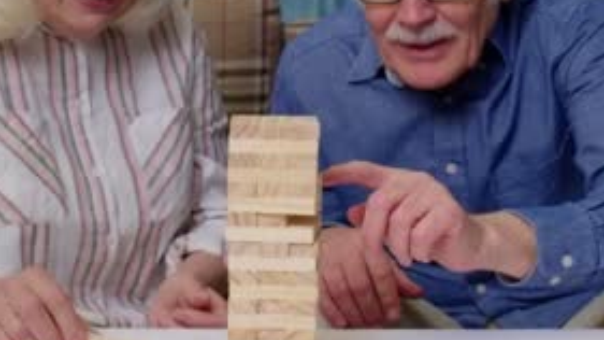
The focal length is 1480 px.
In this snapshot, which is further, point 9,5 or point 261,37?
point 261,37

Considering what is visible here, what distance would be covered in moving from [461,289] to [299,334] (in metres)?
0.71

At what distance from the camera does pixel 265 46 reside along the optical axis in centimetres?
250

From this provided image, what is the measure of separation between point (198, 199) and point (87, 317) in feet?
0.76

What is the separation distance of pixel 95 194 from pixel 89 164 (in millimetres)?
38

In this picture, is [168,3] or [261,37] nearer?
[168,3]

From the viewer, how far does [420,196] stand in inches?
50.6

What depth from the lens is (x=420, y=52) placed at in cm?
177

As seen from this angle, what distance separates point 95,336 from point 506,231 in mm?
399

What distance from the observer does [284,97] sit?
200 centimetres

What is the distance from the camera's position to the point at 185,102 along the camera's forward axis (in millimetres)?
1887

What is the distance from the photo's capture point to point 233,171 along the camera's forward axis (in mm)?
1199

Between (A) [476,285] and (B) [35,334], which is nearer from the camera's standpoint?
(B) [35,334]

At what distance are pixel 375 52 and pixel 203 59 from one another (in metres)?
0.23

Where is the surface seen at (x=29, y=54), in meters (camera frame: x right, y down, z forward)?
(-0.33, -0.14, 1.78)

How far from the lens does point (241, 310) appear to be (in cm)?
122

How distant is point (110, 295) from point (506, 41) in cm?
59

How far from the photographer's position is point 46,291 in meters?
1.32

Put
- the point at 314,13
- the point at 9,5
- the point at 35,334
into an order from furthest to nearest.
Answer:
the point at 314,13
the point at 9,5
the point at 35,334

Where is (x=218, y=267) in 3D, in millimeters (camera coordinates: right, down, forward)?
(-103, 120, 1819)

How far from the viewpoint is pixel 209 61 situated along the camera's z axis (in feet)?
6.47

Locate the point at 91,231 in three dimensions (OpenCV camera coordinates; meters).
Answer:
(-0.25, 0.07, 1.79)

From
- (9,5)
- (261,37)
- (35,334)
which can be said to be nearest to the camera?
(35,334)
